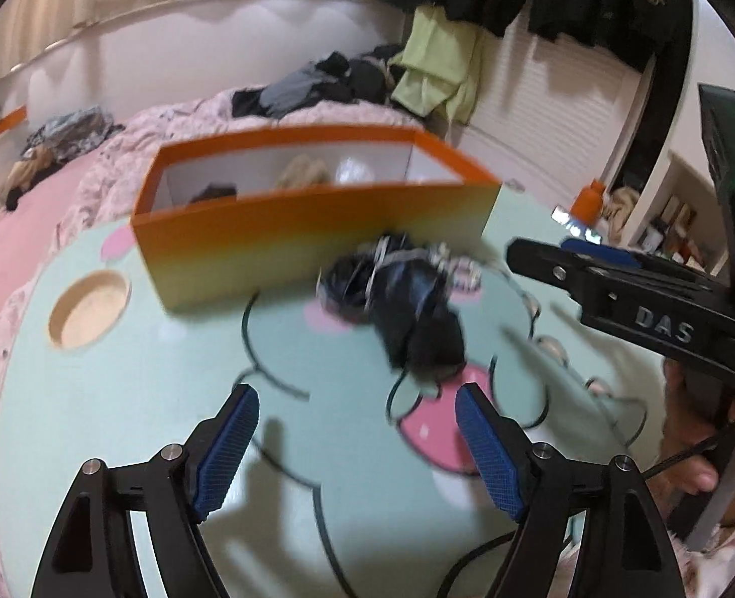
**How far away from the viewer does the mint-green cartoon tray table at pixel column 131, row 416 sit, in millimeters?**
113 mm

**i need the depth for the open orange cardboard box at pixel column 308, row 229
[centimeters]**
16.2 cm

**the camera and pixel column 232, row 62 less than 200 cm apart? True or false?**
true

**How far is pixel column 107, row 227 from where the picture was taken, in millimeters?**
213 mm

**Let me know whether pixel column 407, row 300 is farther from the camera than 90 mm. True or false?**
true

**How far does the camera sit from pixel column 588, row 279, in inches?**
3.7 in

